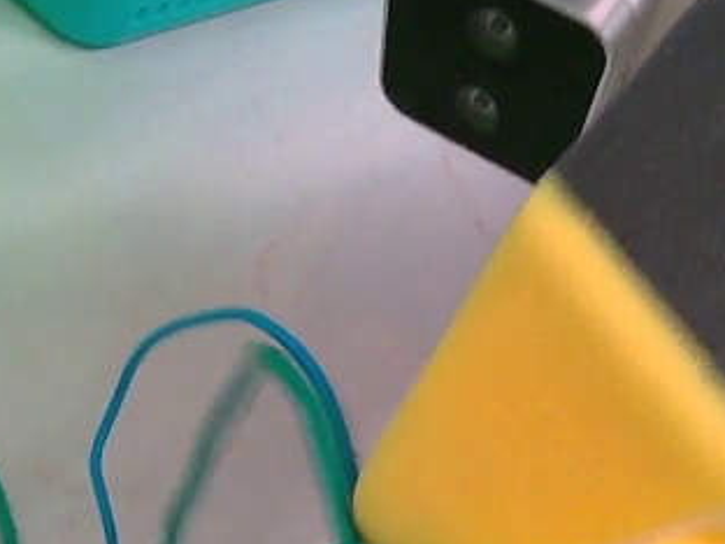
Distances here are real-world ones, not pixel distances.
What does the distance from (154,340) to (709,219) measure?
8.37 inches

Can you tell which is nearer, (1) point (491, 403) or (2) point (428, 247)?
(1) point (491, 403)

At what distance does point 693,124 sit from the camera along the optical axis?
0.277ft

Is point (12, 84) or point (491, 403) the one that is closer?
point (491, 403)

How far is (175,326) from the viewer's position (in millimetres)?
276

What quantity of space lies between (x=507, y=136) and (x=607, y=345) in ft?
0.26

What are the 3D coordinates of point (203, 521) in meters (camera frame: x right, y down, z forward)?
(-0.041, 0.065, 0.237)

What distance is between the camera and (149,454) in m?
0.24

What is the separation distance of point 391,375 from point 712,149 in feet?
0.73

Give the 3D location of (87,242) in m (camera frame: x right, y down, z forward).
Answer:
(-0.081, -0.008, 0.284)

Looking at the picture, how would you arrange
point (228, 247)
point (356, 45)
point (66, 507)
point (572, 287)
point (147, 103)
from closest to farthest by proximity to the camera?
point (572, 287), point (66, 507), point (228, 247), point (147, 103), point (356, 45)

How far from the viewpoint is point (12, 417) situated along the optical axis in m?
0.24

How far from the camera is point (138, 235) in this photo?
0.29 metres

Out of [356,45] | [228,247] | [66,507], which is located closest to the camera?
[66,507]

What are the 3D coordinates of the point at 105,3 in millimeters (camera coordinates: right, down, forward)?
(-82, -86, 319)

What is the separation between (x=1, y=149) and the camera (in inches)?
11.62

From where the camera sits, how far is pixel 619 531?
7.4 centimetres

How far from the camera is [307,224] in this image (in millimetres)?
331

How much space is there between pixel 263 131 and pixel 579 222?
0.939 ft

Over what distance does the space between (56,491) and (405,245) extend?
162 millimetres

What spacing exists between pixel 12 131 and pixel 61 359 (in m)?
0.09

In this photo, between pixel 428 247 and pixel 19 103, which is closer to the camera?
pixel 19 103

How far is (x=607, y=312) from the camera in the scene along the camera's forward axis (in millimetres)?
75
